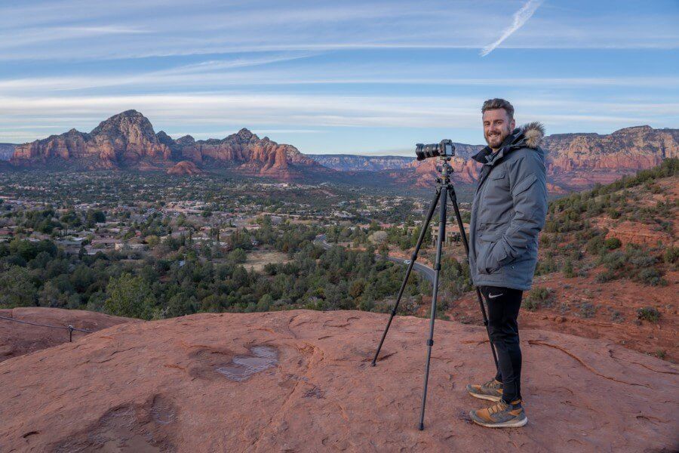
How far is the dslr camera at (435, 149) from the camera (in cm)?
366.6
